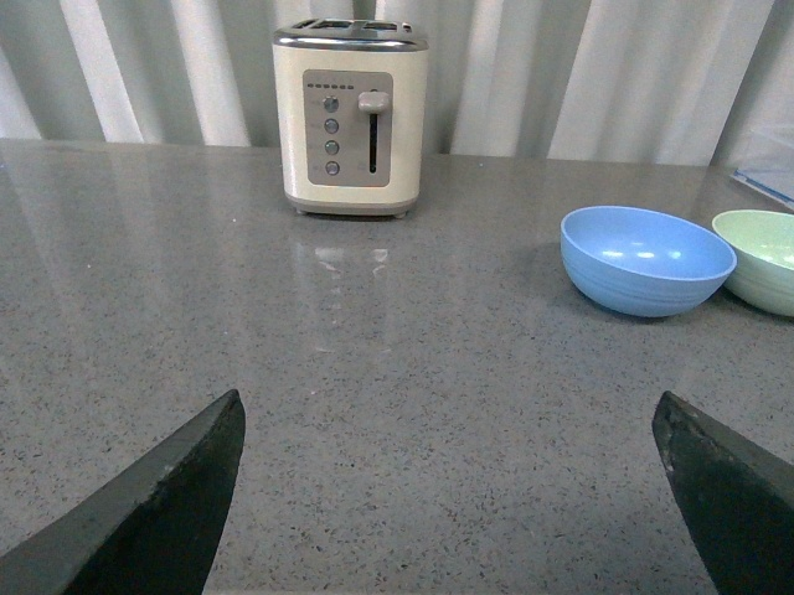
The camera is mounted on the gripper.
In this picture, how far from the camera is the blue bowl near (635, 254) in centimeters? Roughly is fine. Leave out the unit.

45

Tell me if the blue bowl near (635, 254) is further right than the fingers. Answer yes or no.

Yes

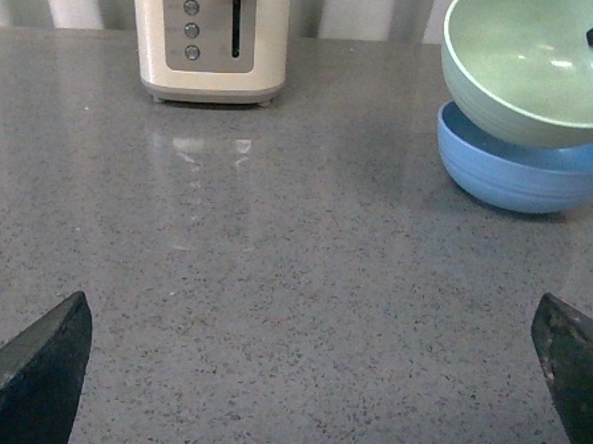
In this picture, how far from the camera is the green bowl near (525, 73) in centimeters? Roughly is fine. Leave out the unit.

41

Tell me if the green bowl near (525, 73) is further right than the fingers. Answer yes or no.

Yes

